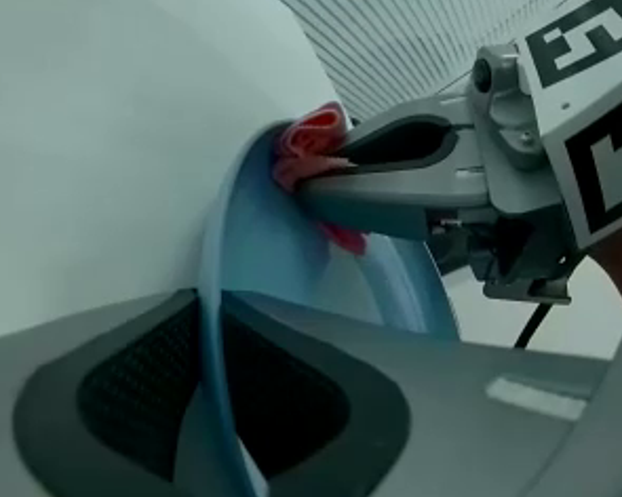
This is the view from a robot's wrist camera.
So is pixel (x=410, y=118) further from the camera than 10 centimeters, would you say? Yes
So is pixel (x=133, y=135) further from the camera than 24 centimeters, would you say? No
So is pixel (x=435, y=60) further from the camera than 40 centimeters, would you say? Yes
So is pixel (x=228, y=396) further from the camera than 4 centimeters, would you say? Yes
So is pixel (x=313, y=180) further from the camera than 40 centimeters, would you say? No
So is pixel (x=197, y=74) further from the camera than 10 centimeters, would you say? Yes
Find the depth of pixel (x=184, y=272). 13.1 centimeters
